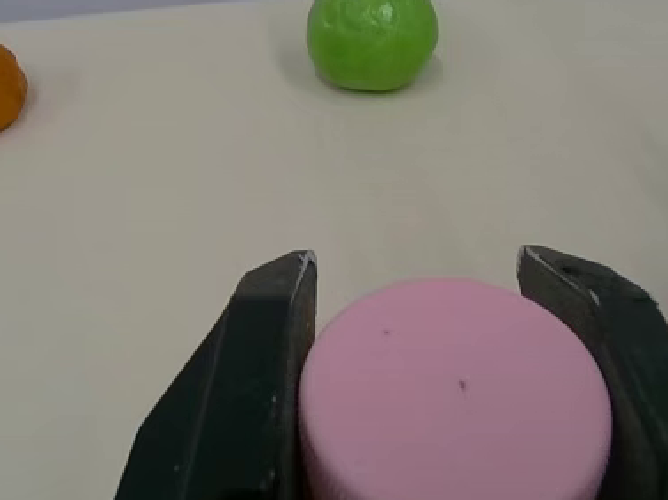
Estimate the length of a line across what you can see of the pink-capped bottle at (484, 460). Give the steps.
Physical span ≈ 2.8 cm
Edges: (299, 406), (597, 494)
Span in pixels = √((597 - 299)² + (494 - 406)²) = 311 px
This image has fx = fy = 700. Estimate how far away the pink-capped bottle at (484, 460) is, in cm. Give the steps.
Distance = focal length · physical span / span in pixels = 700 · 2.8 / 311 = 6.3 cm
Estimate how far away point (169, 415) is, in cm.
6.5
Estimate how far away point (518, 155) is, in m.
0.358
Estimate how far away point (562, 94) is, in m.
0.405
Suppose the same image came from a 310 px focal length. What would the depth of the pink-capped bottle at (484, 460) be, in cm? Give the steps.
Distance = focal length · physical span / span in pixels = 310 · 2.8 / 311 = 2.8 cm
